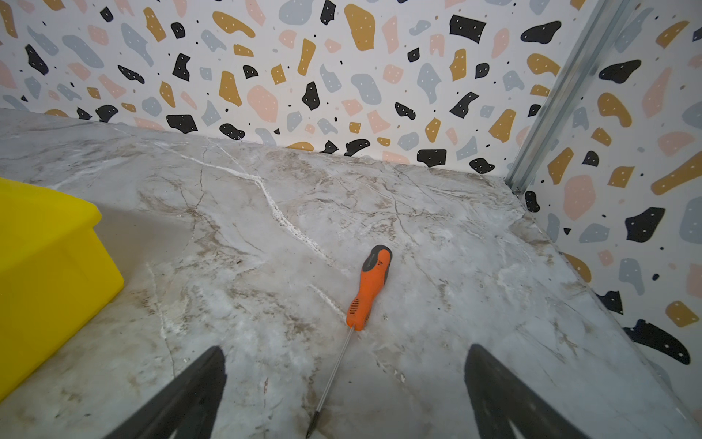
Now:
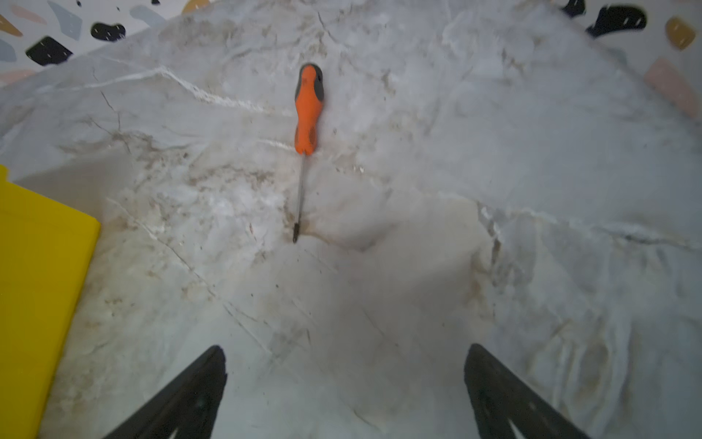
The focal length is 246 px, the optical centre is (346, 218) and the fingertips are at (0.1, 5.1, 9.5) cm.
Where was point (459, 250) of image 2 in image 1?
out of view
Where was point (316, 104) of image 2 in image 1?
[380, 285]
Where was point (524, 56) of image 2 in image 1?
[576, 337]
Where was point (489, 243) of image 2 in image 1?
out of view
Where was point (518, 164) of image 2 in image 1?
out of view
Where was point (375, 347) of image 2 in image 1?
out of view
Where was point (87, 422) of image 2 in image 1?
out of view
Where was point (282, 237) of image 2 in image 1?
[295, 420]
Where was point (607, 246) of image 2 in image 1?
out of view
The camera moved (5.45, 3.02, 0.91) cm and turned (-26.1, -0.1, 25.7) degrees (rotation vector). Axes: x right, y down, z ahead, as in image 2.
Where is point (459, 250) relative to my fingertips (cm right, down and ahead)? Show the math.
In image 1: out of view, so can't triangulate
Depth ≈ 16.1 cm
Right of the camera = (x - centre x) × depth / focal length = (459 - 346) × 16.1 / 246 = 7.4 cm
Down from the camera = (y - centre y) × depth / focal length = (250 - 218) × 16.1 / 246 = 2.1 cm
From the fingertips = (right, down, depth) - fingertips = (7.4, 2.1, 16.1) - (0.1, 5.1, 9.5) = (7.3, -3.0, 6.6) cm
Between the fingers? no
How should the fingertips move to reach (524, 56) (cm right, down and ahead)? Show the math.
In image 1: (576, 337)
Lens distortion: small, but non-square pixels can throw off triangulation
Depth ≈ 21.3 cm
Right of the camera ≈ 15.5 cm
Down from the camera ≈ -13.1 cm
From the fingertips = (right, down, depth) - fingertips = (15.5, -13.1, 21.3) - (0.1, 5.1, 9.5) = (15.4, -18.2, 11.8) cm
Between the fingers? no
